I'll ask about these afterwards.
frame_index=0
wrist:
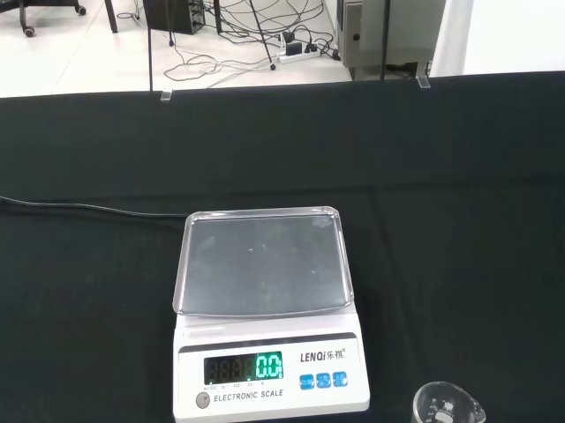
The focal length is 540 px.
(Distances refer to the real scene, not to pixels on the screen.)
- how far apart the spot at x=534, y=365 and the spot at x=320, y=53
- The distance is about 240.9 centimetres.
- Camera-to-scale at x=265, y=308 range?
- Close to 54.6 centimetres.
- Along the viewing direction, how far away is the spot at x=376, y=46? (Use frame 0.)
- Approximately 234.9 centimetres.
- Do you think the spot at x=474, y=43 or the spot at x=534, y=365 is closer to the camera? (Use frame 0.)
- The spot at x=534, y=365 is nearer the lens.
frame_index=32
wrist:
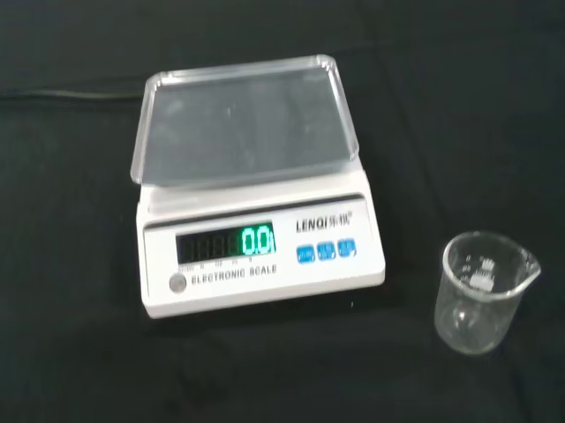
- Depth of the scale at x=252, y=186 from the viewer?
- The scale at x=252, y=186 sits about 44.0 centimetres away.
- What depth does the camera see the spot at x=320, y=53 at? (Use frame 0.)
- Roughly 276.8 centimetres.
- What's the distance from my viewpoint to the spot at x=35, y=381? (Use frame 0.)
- 56.6 centimetres from the camera.
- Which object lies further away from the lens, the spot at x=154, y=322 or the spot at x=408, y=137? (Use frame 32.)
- Farther: the spot at x=408, y=137
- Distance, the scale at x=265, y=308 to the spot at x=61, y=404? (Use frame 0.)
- Roughly 22.5 centimetres in a straight line.
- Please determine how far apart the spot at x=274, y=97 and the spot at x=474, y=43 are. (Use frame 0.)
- Best guess: 82.7 centimetres.
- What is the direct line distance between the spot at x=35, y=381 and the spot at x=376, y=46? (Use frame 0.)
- roughly 209.9 centimetres
